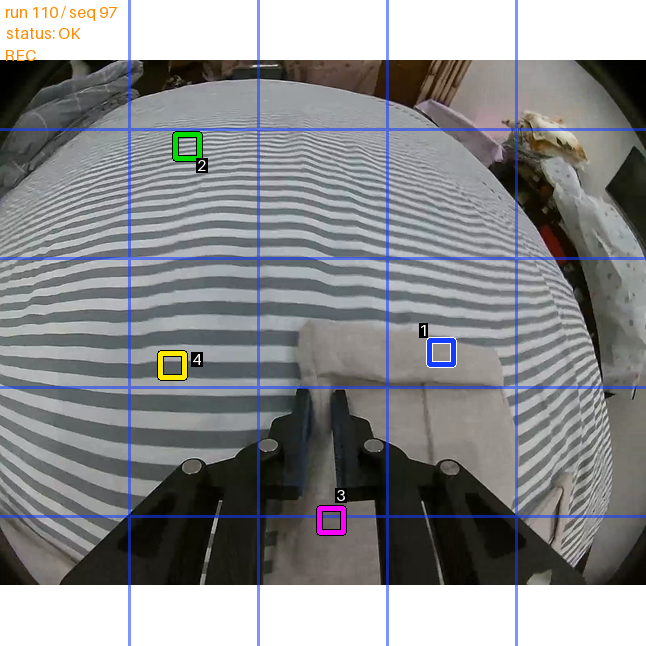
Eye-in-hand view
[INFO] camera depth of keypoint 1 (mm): 154
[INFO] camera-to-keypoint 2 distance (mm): 222
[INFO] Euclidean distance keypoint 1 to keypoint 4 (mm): 166
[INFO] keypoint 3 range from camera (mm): 107
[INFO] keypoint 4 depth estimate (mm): 118
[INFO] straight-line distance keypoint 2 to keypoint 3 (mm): 402
